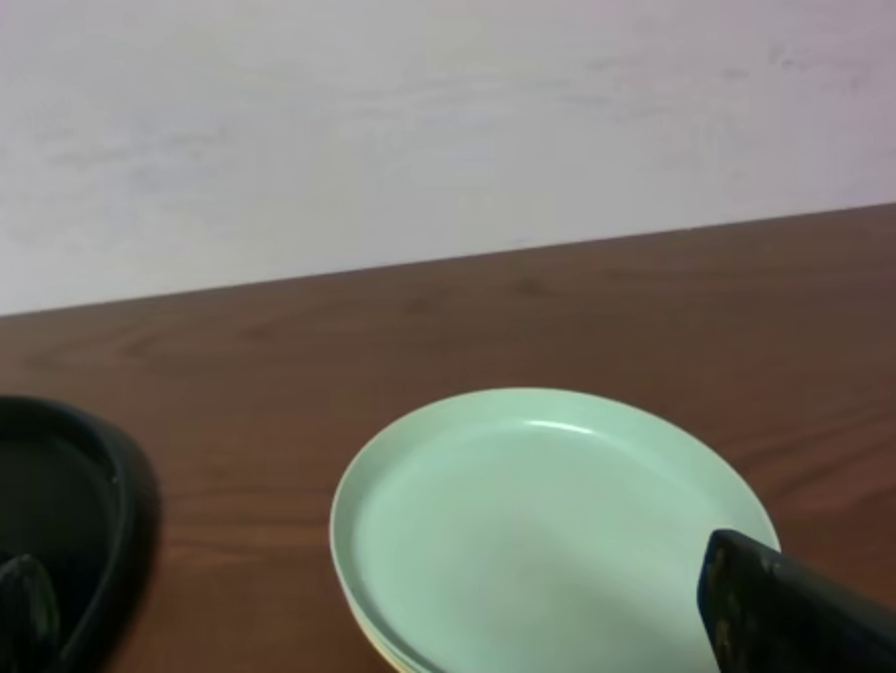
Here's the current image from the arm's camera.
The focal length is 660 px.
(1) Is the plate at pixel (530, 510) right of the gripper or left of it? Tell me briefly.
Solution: Going by the photo, right.
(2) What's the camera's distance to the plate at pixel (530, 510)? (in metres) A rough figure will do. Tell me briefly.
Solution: Maybe 0.32 m.
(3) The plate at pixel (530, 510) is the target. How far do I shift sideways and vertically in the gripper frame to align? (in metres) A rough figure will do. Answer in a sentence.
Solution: It's 0.08 m to the right and 0.13 m down in the gripper's frame.
